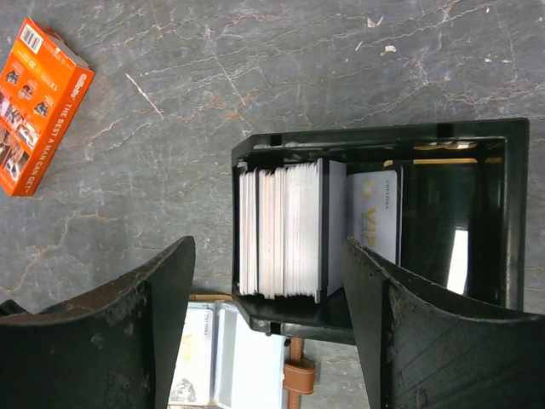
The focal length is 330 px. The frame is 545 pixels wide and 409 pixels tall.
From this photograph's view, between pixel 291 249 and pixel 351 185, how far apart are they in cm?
7.0

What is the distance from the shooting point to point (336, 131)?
18.6 centimetres

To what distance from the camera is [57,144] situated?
1.245 feet

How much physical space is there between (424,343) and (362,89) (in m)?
0.221

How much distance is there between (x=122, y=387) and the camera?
0.252ft

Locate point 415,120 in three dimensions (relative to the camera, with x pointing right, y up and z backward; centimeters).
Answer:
(10.5, 6.2, -24.1)

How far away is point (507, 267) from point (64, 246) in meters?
0.420

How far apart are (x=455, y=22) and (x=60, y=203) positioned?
0.422 meters

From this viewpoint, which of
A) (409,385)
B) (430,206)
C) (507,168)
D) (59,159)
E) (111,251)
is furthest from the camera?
(59,159)

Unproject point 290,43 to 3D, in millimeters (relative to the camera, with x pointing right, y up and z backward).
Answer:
(16, 133, -274)

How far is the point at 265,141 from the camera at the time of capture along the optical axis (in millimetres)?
200

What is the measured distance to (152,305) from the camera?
3.75 inches

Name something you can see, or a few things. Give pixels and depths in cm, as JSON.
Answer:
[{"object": "black tray", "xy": [383, 137], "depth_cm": 17.6}]

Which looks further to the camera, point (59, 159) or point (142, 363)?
point (59, 159)

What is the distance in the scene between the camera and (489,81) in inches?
8.76

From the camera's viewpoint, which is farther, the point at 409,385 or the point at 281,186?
the point at 281,186

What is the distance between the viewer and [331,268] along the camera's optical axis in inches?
8.94

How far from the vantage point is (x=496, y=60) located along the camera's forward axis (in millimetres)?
221
